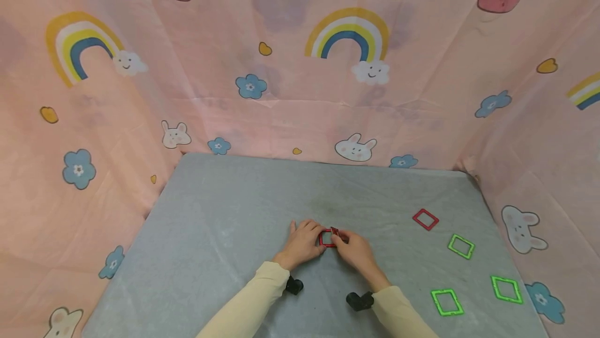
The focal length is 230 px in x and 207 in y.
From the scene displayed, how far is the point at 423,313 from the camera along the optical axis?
515mm

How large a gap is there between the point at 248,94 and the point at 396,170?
54.9cm

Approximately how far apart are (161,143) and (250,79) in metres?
0.37

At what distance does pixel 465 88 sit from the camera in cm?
54.5

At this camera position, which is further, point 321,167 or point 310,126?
point 321,167

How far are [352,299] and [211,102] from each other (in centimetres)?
66.9

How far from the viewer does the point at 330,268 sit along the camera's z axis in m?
0.58

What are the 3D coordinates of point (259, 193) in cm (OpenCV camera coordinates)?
(-10.2, 8.5, 71.4)

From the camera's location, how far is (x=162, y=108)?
70.1cm

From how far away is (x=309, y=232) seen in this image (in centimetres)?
57.3

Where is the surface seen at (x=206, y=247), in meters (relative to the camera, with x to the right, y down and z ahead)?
(-0.231, 0.235, 0.611)

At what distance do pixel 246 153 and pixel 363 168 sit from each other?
40.9cm

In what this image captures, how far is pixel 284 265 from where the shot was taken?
0.49 metres

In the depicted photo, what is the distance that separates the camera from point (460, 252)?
1.948 ft

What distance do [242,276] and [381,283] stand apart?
1.083ft

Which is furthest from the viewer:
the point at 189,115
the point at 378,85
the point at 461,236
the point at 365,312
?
the point at 189,115

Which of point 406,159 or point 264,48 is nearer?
point 264,48

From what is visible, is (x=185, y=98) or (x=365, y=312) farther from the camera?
(x=185, y=98)

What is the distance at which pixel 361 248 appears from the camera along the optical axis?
1.640 feet

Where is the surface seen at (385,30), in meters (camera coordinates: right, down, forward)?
(0.196, -0.319, 0.473)

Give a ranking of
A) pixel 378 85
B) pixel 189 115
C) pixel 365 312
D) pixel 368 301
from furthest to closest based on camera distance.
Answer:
pixel 189 115
pixel 378 85
pixel 365 312
pixel 368 301

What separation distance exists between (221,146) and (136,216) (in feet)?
1.13

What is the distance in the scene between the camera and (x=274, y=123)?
2.317 feet
